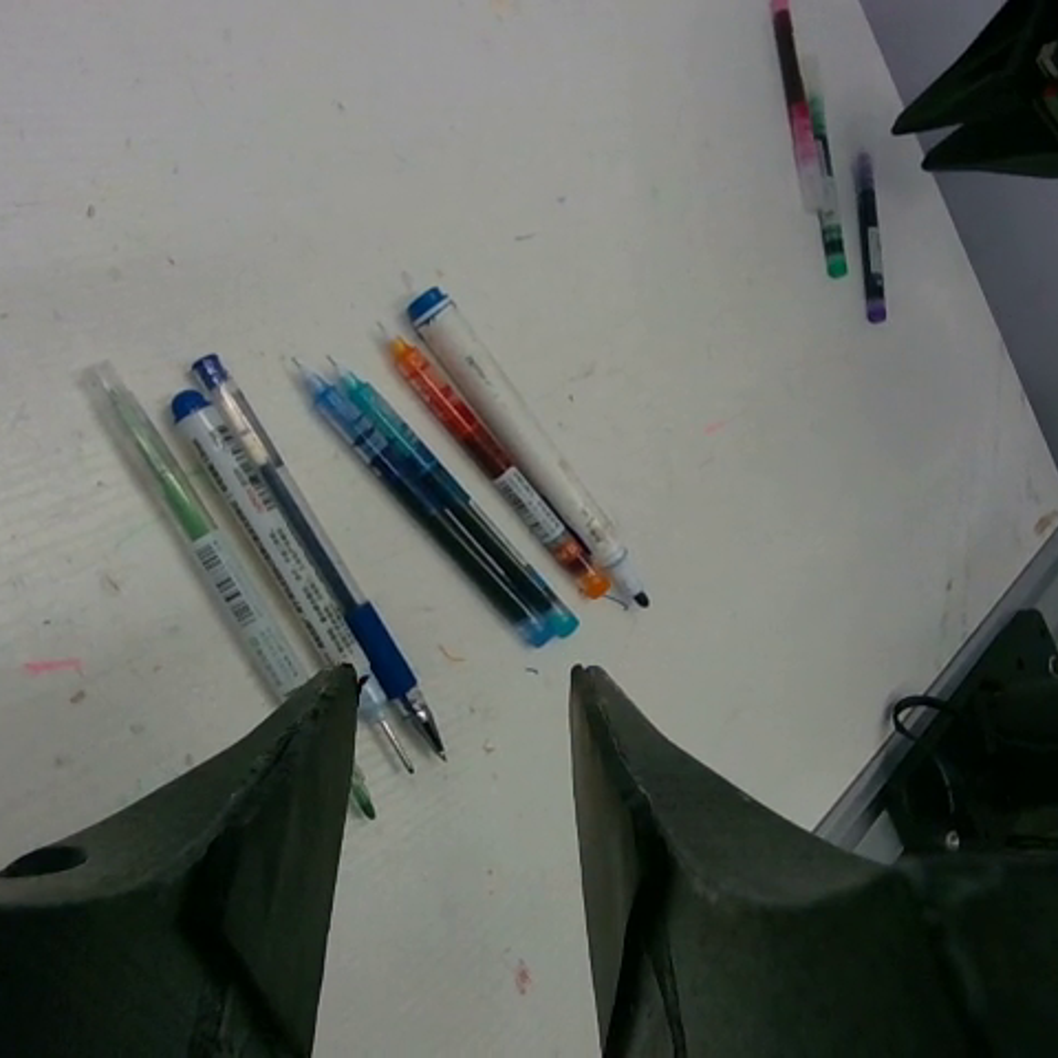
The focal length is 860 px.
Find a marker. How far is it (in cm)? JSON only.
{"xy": [437, 320], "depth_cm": 28.7}
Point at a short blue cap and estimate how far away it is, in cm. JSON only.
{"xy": [208, 369], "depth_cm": 24.2}
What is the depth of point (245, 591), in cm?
23.1
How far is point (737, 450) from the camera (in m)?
0.386
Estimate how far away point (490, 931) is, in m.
0.263
